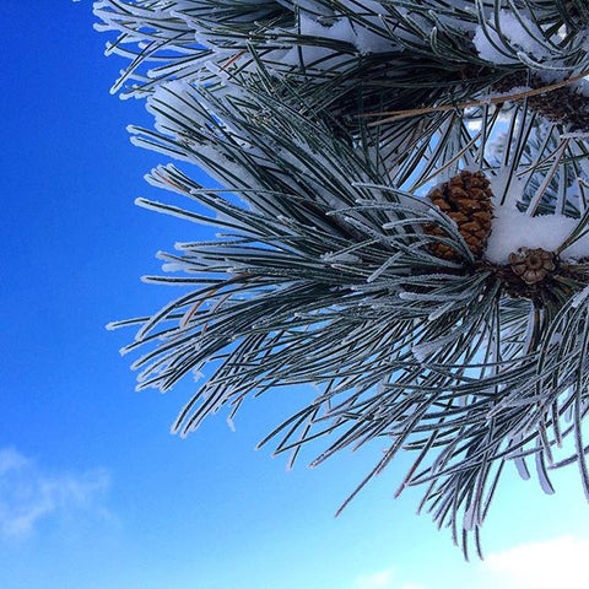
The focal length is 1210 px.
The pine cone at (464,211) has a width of 4.6 centimeters.
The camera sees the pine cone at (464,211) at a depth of 83.0 centimeters.
